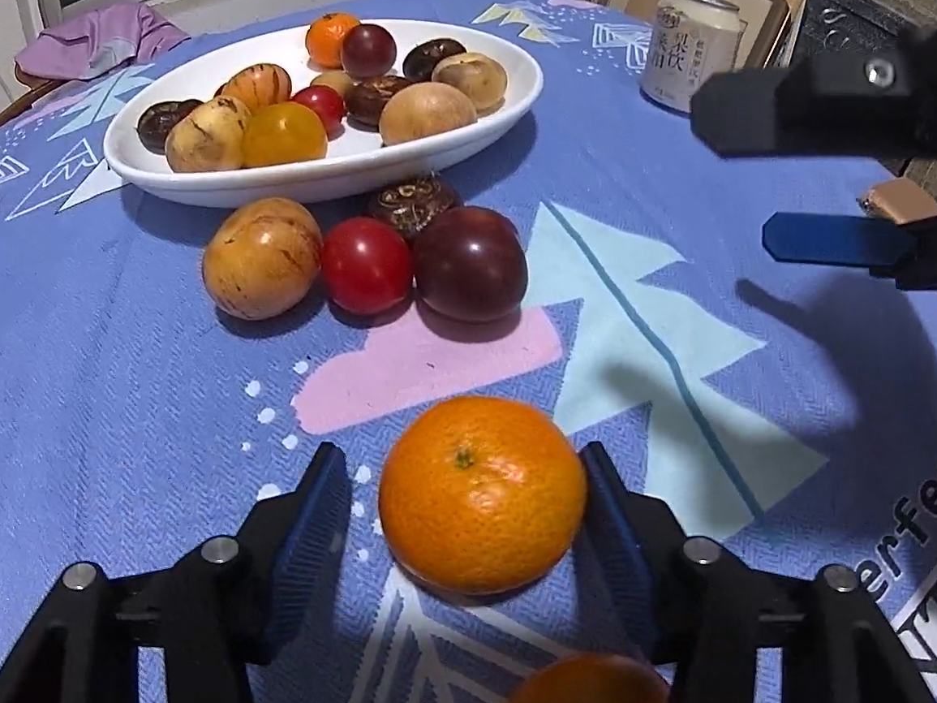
Would the robot find the red cherry tomato at pixel column 365, row 255 narrow enough for its fingers, which open to 4.3 centimetres?
Answer: Yes.
where is the purple garment at pixel column 103, row 39 relative to the red cherry tomato at pixel column 365, row 255 in camera left/right, up/down, forward/back terms? (in centimetres)
Answer: left by 69.0, up by 56.5, forward by 52.9
Destination is the purple garment at pixel column 103, row 39. Moving the white plate at pixel column 355, row 163 there: closer to the camera or farther from the camera?
Answer: farther
Toward the tan round fruit at pixel column 261, row 262: does the purple garment at pixel column 103, row 39 go closer to the camera or farther from the camera?
Answer: closer
Keeping the white plate at pixel column 355, row 163 where it is, which way must the purple garment at pixel column 103, row 39 be moved to reach it, right or left?
Answer: right
Seen from the wrist camera, is moving the tan round fruit at pixel column 261, row 262 toward the purple garment at pixel column 103, row 39 a move to the right or to the left?
Answer: left
If the robot picked up the white plate at pixel column 355, row 163, which way would it have to carry it in the image to reach the purple garment at pixel column 103, row 39, down or up?
Answer: up
